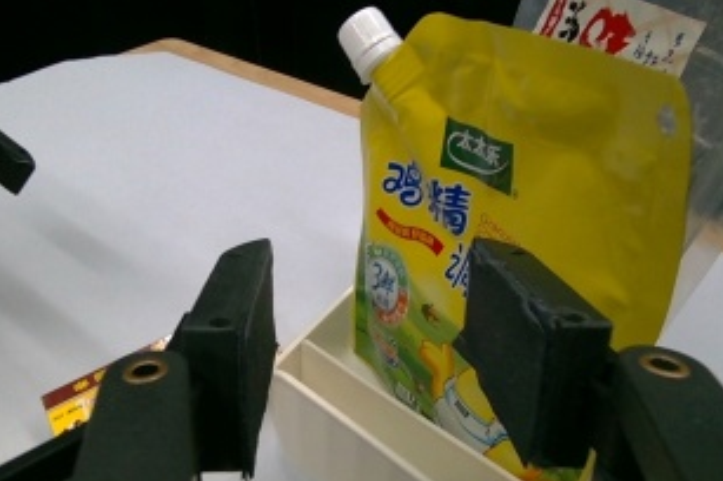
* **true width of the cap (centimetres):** 2
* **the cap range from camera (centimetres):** 20
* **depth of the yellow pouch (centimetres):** 16
